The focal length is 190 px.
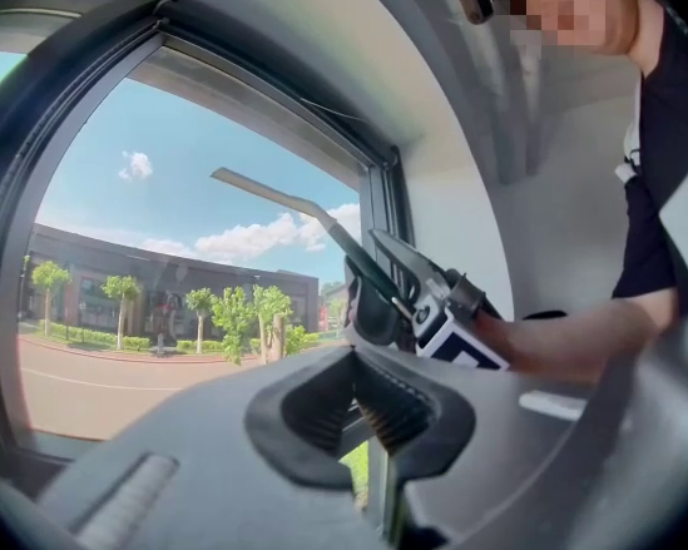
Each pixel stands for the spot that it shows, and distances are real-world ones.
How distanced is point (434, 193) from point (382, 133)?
11.12 inches

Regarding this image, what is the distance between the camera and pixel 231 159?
1.201ft

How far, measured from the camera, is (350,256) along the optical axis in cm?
22.2

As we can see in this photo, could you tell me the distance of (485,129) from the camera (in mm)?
629

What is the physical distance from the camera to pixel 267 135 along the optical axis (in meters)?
0.417

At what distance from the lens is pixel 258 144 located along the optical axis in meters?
0.409

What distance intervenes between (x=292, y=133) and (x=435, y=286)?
55.8 centimetres

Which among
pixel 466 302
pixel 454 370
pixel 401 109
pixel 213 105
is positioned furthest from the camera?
pixel 401 109

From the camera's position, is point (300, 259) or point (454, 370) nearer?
point (454, 370)

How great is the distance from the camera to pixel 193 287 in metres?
0.318

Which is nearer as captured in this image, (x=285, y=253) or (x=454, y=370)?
(x=454, y=370)

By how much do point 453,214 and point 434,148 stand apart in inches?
10.01

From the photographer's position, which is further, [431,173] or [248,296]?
[431,173]

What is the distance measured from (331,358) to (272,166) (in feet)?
1.697

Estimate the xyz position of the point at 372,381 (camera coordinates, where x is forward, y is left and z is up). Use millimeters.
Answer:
(89, -14, -54)

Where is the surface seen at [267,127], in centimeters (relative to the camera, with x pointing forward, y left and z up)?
(40.5, 21.3, 40.2)

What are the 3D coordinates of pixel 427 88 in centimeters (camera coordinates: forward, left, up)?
(35.8, -24.3, 52.6)

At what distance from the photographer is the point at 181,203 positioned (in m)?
0.300

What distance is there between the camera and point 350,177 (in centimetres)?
62.1

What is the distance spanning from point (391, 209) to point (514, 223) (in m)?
1.106

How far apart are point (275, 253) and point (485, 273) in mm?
529

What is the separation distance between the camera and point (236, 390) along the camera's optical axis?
61 mm

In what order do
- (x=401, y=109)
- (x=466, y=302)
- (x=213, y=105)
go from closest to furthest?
(x=466, y=302) → (x=213, y=105) → (x=401, y=109)
